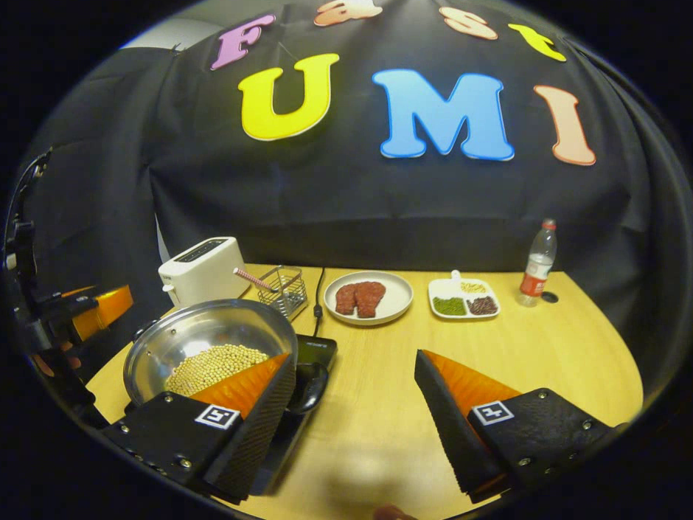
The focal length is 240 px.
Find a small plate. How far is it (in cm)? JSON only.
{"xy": [397, 299], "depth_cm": 55.8}
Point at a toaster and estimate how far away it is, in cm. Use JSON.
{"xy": [197, 275], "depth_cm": 42.4}
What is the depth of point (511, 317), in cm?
44.1
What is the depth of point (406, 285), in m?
0.583
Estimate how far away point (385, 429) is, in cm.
25.2
